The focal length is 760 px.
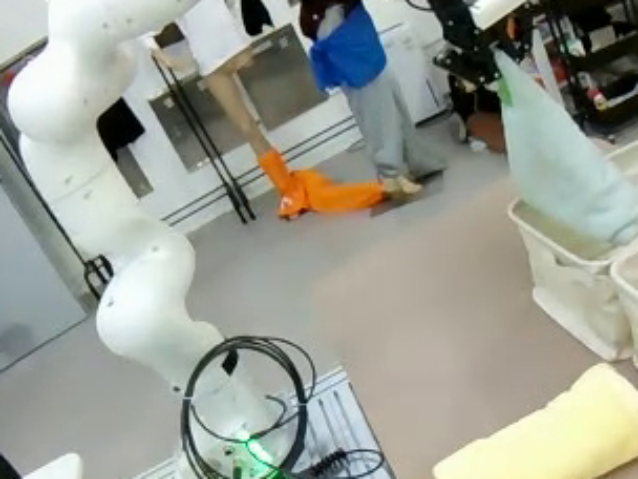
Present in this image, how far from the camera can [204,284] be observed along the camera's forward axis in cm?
386.1

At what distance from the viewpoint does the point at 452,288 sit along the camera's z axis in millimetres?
1107

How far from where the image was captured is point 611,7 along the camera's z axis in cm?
336.5

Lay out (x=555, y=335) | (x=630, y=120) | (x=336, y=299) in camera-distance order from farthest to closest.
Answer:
1. (x=630, y=120)
2. (x=336, y=299)
3. (x=555, y=335)

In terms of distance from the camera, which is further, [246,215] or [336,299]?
[246,215]

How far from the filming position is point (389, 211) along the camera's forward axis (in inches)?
144.22

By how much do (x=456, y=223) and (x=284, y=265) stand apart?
7.753ft

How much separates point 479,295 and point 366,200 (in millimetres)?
2762

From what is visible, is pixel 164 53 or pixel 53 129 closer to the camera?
pixel 53 129

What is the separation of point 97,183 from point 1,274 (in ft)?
11.535

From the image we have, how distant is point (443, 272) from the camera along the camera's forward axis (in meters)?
1.159

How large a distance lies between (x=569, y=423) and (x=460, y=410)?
0.210 m

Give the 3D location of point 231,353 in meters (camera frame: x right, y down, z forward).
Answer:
(-0.133, 0.172, 1.141)

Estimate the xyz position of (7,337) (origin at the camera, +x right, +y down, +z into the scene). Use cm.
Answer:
(-187.4, 55.8, 428.0)

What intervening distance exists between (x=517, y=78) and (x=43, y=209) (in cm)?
397.1

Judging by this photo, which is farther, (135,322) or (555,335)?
(135,322)

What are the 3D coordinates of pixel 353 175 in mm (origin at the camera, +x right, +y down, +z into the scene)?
(189, -355, 4206)

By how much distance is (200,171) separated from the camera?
441.5cm

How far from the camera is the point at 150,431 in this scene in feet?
9.440

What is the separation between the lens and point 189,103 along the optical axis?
4.235 metres

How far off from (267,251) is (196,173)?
83.7 centimetres

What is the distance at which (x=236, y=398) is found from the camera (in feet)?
3.711

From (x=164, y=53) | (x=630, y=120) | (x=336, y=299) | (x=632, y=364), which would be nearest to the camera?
(x=632, y=364)
